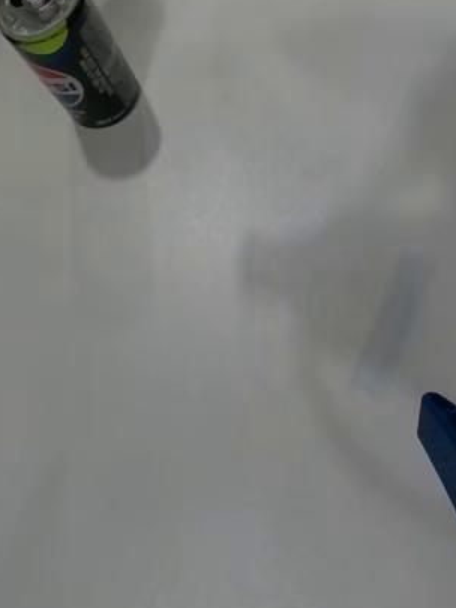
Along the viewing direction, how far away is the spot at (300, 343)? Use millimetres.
About 339 millimeters.
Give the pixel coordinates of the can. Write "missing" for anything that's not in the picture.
(66, 41)
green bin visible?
no
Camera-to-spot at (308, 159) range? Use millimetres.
359 millimeters or so.
